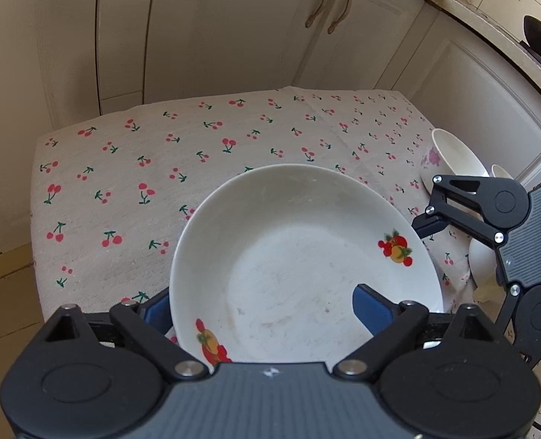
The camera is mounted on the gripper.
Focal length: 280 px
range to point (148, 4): 11.7 inches
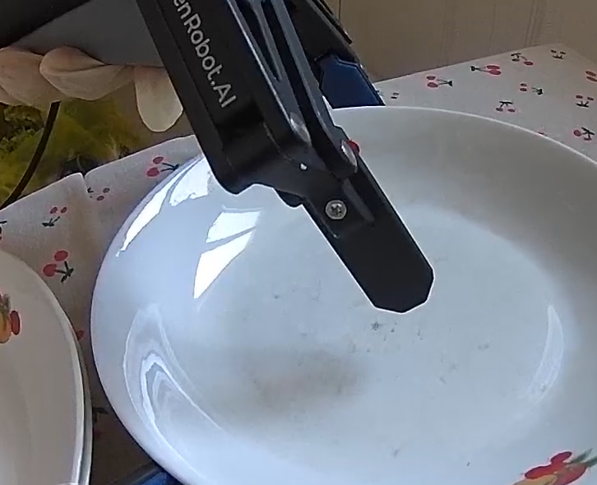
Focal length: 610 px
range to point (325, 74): 9.2 inches
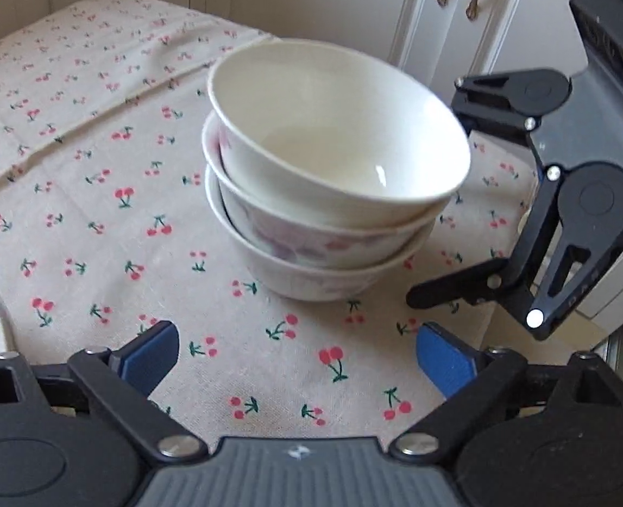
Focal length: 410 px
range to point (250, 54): 6.5 inches
